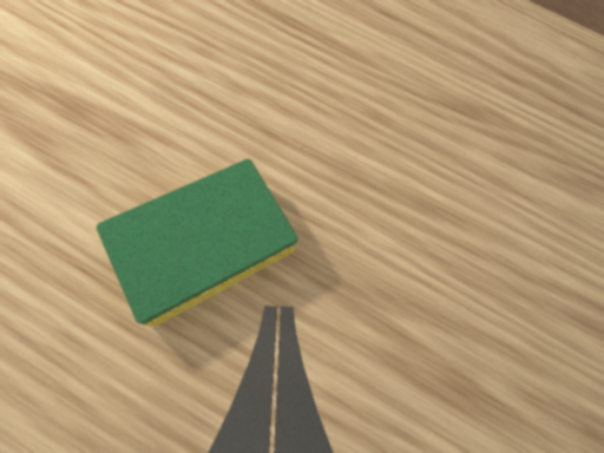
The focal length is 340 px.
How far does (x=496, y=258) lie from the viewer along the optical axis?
0.240 m

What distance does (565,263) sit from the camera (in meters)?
0.245

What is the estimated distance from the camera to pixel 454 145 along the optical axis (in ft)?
0.889

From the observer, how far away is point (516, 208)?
0.257 metres

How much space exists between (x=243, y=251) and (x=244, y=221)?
1.9cm

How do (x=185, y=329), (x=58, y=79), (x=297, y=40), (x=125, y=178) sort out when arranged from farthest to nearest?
(x=297, y=40)
(x=58, y=79)
(x=125, y=178)
(x=185, y=329)

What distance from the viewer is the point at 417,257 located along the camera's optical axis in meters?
0.234

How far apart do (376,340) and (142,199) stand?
0.577 feet

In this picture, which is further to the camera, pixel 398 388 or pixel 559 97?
pixel 559 97

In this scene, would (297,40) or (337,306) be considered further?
(297,40)

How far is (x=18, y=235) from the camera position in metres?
0.209

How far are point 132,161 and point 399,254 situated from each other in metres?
0.193

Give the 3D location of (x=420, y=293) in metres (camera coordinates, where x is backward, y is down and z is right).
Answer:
(-0.225, 0.044, 0.078)

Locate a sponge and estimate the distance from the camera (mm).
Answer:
[195, 242], 195 mm

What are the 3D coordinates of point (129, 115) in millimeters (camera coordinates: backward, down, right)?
(-248, -81, -125)

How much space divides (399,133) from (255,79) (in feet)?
0.399

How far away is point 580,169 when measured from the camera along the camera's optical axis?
277mm

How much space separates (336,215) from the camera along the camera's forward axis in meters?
0.238
